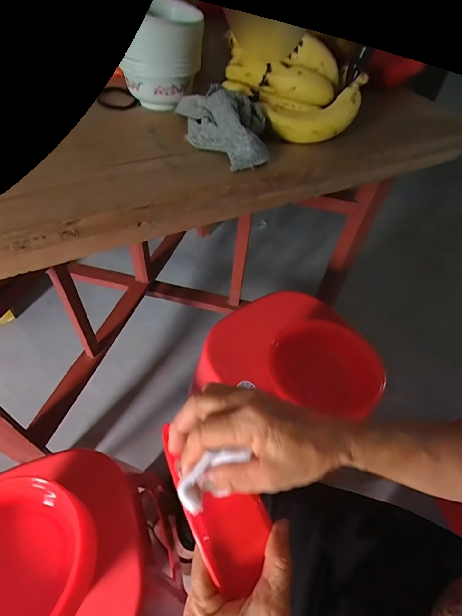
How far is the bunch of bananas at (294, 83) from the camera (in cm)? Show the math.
Edge pixels: (222, 83), (366, 83)
Real size ≈ 19.3 cm
Size in the image = 366 - 222 = 144 px
Focal length ≈ 330 px
Distance from the camera = focal length × real size / size in the image = 330 × 19.3 / 144 = 44.2 cm
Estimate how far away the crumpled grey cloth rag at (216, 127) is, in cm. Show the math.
Edge pixels: (175, 111), (262, 111)
Real size ≈ 10.9 cm
Size in the image = 262 - 175 = 87 px
Distance from the camera = focal length × real size / size in the image = 330 × 10.9 / 87 = 41.3 cm
